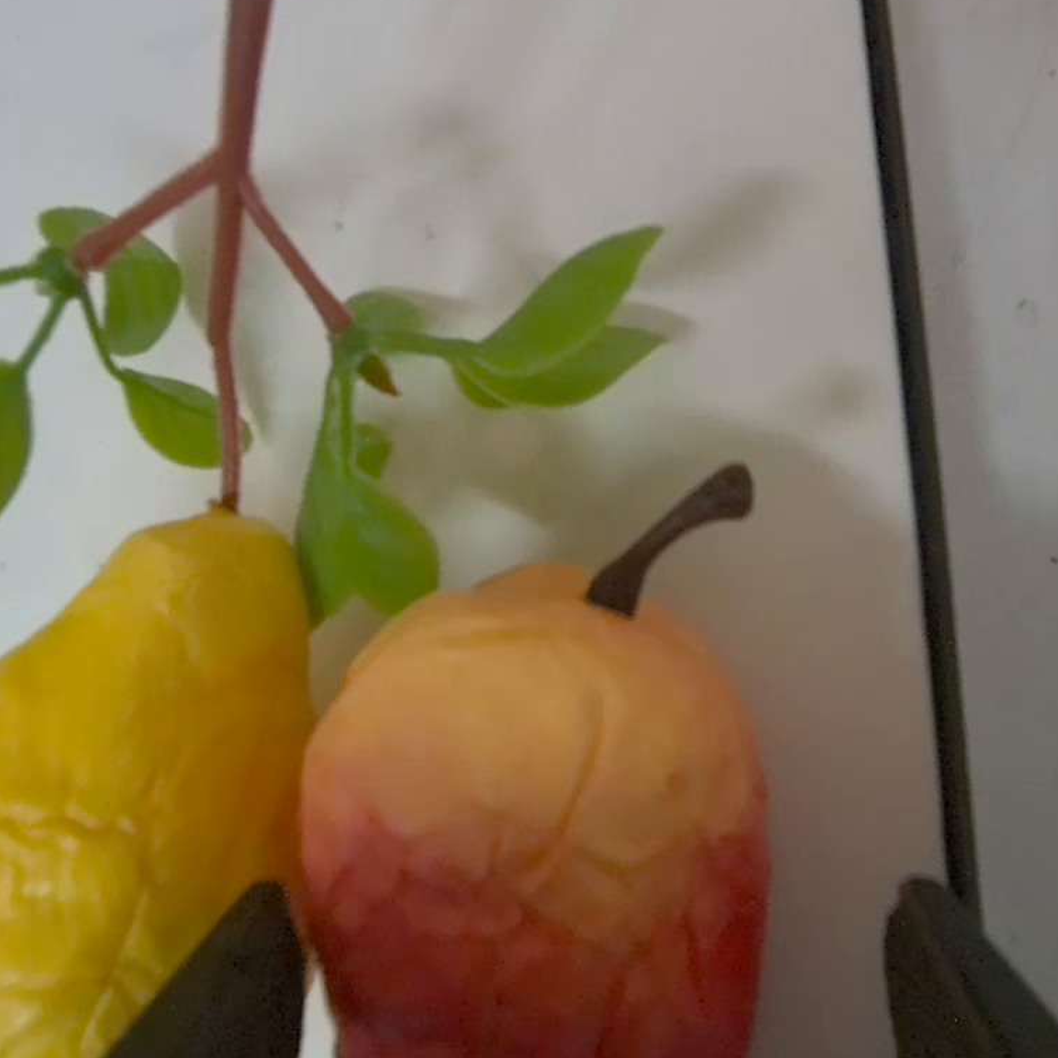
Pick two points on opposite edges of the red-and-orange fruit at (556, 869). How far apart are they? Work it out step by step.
Actual size ≈ 4.3 cm
Edges: (306, 882), (768, 859)
Size in pixels = √((768 - 306)² + (882 - 859)²) = 463 px
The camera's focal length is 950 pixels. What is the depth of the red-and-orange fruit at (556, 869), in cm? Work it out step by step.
Depth = focal length × actual size / size in pixels = 950 × 4.3 / 463 = 8.8 cm
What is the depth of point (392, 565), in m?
0.113
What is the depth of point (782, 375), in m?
0.129
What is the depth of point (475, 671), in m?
0.086
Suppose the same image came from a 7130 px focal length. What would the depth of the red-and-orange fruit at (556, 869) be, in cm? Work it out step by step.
Depth = focal length × actual size / size in pixels = 7130 × 4.3 / 463 = 66.2 cm
